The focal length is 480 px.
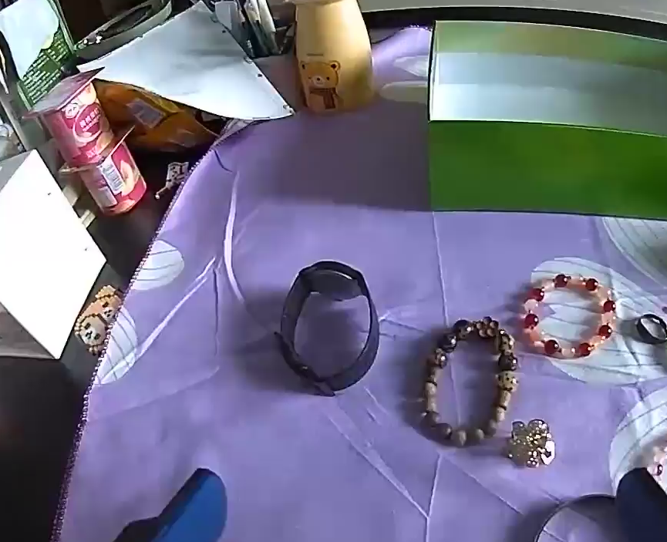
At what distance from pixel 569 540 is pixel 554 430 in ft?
0.186

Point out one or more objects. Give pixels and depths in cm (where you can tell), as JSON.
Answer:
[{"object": "brown bead bracelet", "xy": [469, 376]}, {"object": "dark watch band", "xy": [331, 326]}, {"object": "white box", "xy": [3, 264]}, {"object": "purple floral cloth", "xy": [342, 526], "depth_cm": 19.5}, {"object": "bear bottle", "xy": [331, 41], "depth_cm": 39.1}, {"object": "open green box", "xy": [597, 164], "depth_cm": 26.4}]

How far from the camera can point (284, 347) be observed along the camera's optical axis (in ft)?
0.815

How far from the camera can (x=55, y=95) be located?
0.330 m

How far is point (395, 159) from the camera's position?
0.375m

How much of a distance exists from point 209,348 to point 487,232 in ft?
0.632

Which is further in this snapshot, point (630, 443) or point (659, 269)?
point (659, 269)

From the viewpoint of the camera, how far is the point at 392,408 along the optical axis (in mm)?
231

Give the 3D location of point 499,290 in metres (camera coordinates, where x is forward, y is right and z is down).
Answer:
(0.268, 0.097, 0.010)

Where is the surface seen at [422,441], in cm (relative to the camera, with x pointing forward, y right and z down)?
(21.5, 4.2, 8.2)

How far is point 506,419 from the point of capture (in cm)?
21.4

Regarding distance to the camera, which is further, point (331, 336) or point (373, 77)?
point (373, 77)

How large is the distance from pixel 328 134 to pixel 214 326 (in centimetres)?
21.1

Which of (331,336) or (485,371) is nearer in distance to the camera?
(485,371)

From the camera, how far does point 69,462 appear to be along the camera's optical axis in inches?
9.70

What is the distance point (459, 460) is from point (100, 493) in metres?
0.202

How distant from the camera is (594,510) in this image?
0.565 ft

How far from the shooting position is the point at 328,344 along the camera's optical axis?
26.5 cm
